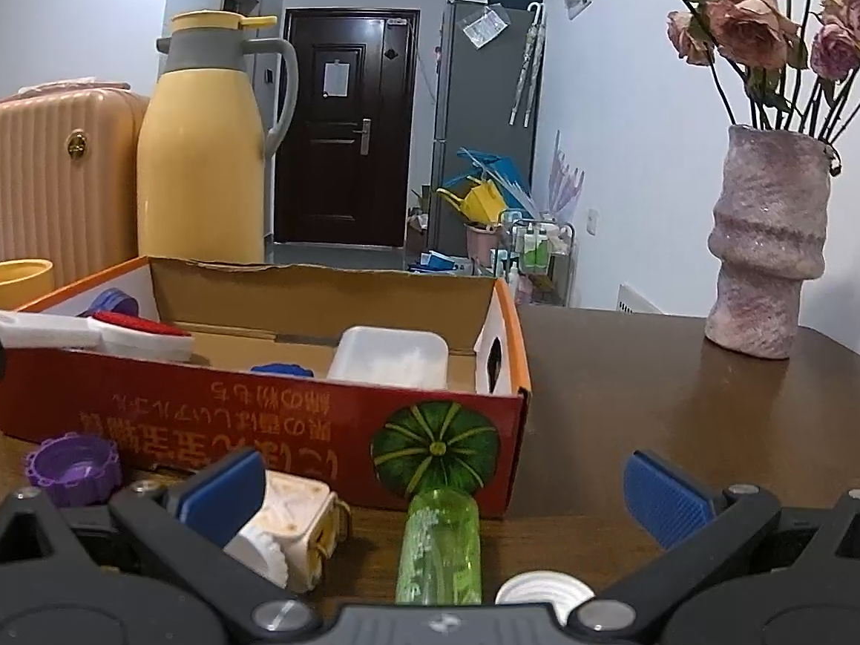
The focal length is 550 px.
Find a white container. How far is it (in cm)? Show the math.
Pixel: (372, 355)
Opposite edges: (335, 352), (447, 362)
Apparent size = √((447 − 335)² + (362 − 352)²) = 112 px
Real size ≈ 6.3 cm
Distance = focal length × real size ÷ apparent size = 550 × 6.3 ÷ 112 = 30.9 cm
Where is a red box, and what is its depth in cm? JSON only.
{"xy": [171, 416], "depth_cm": 25.3}
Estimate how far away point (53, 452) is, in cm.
24.3
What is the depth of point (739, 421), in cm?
38.8
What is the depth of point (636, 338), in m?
0.569
